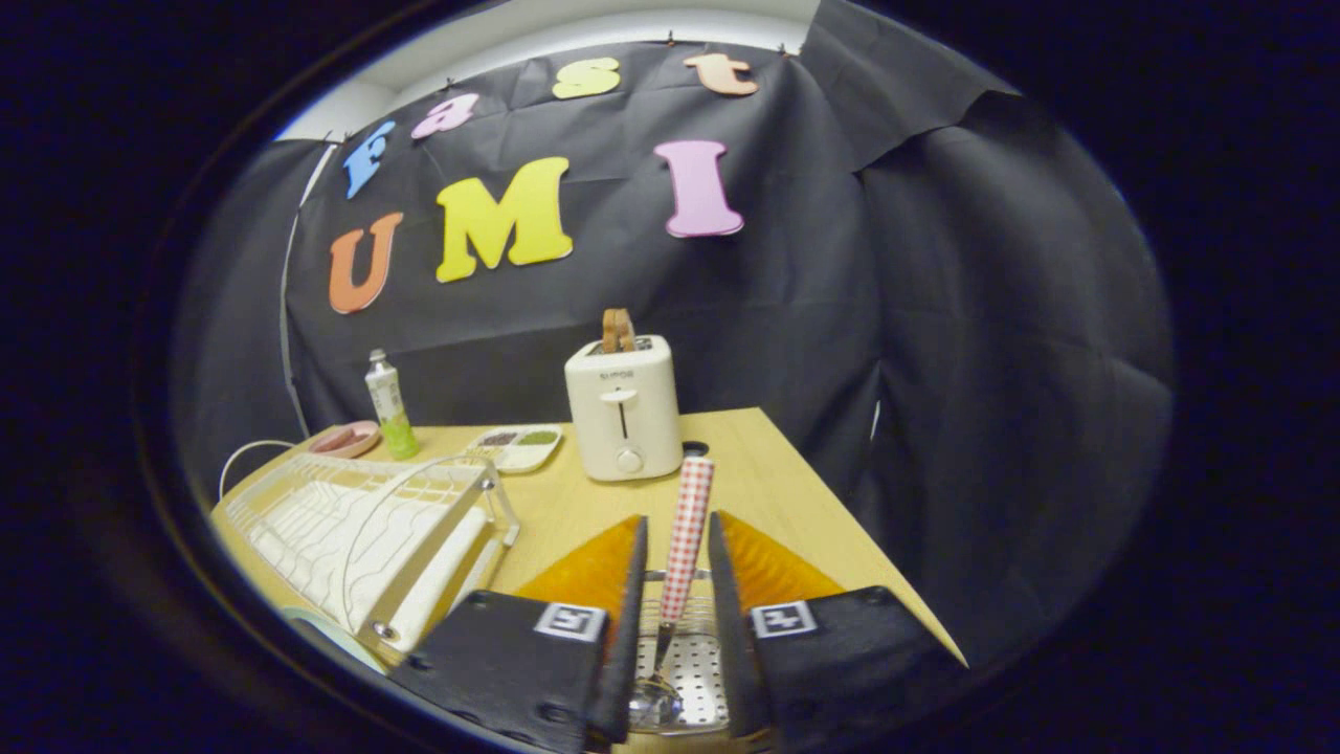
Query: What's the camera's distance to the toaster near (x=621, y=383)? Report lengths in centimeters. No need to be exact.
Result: about 36cm
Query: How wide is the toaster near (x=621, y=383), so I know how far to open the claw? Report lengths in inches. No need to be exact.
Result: about 5in
